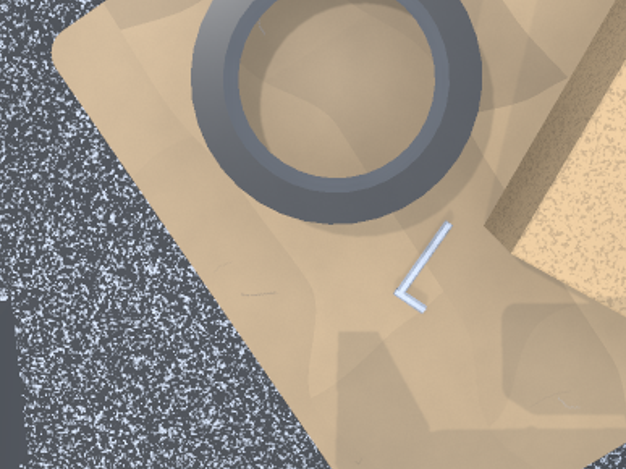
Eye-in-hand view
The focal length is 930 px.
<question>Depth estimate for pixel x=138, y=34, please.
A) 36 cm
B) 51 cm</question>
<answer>A)</answer>
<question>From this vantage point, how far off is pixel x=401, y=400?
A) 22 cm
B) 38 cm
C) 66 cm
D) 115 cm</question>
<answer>B)</answer>
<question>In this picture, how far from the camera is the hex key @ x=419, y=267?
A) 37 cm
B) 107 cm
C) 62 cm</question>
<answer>A)</answer>
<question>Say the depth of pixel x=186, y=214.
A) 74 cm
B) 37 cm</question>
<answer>B)</answer>
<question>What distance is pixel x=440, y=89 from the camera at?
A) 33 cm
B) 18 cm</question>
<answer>A)</answer>
